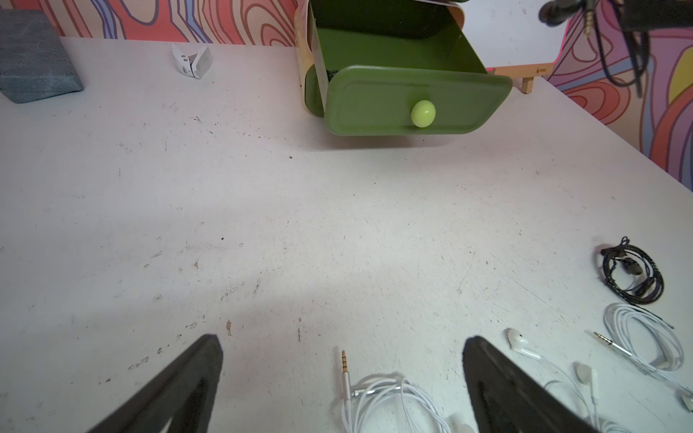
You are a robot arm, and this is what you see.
Operator: Cutting the photo along a vertical line between the white clip and the light-green knob, which half, right or left, would the light-green knob end up in? Return JSON.
Robot: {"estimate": "right"}
Operator: Which side of the white clip, right or left in the camera view, faces away from the light-green knob? Return JSON.
Robot: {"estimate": "left"}
Operator: Which of the light-green knob or the white clip could the wrist camera touch with a shorter straight move? Return JSON.
Robot: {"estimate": "the light-green knob"}
